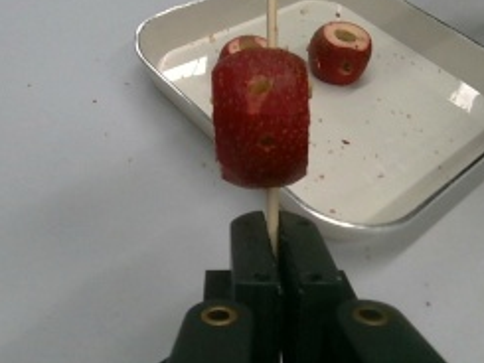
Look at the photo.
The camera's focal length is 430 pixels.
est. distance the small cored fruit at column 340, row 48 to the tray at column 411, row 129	5.0 centimetres
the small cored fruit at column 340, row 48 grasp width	2.8 centimetres
